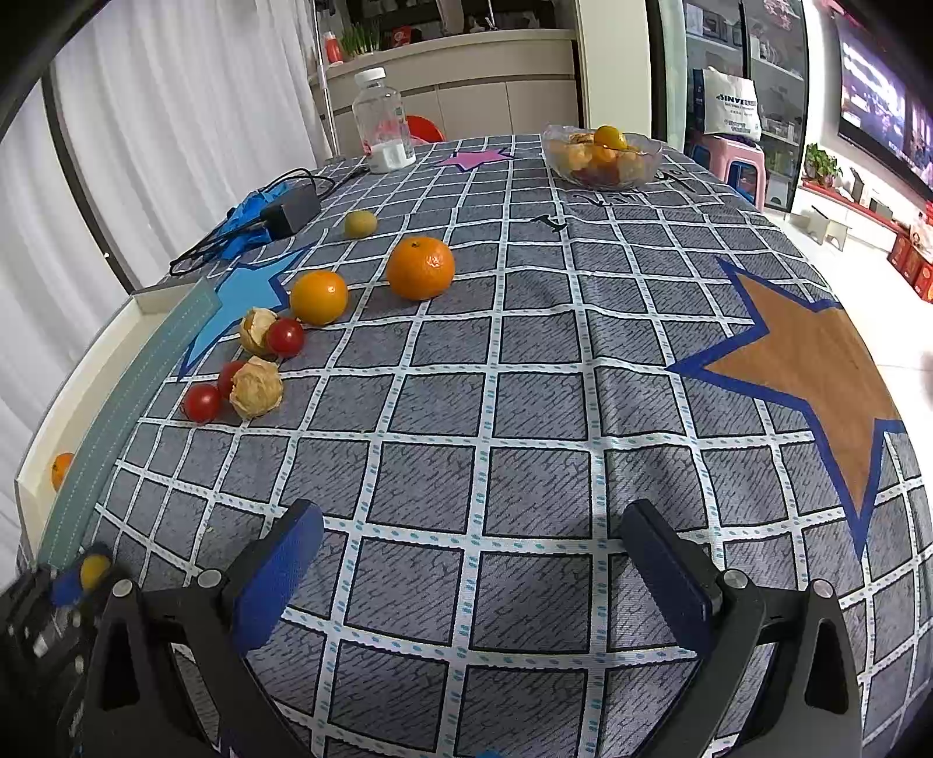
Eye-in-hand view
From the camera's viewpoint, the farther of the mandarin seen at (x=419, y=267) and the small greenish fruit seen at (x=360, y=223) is the small greenish fruit.
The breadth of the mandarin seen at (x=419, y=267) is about 39 millimeters.
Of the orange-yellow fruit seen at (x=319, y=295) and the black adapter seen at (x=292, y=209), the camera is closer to the orange-yellow fruit.
